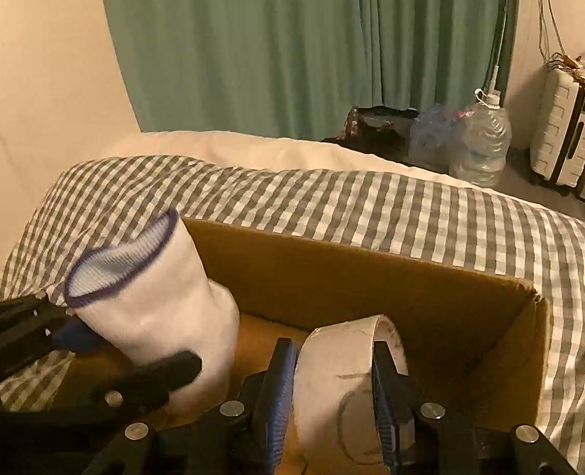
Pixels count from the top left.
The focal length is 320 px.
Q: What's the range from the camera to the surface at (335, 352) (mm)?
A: Around 113 millimetres.
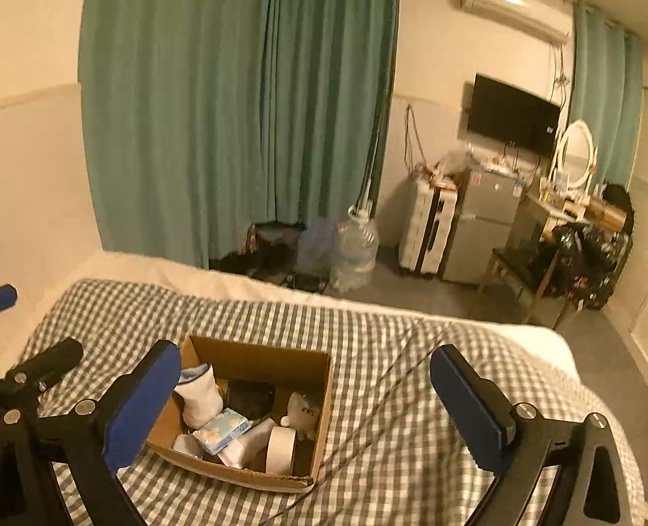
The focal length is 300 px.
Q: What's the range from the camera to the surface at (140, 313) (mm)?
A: Around 534 millimetres.
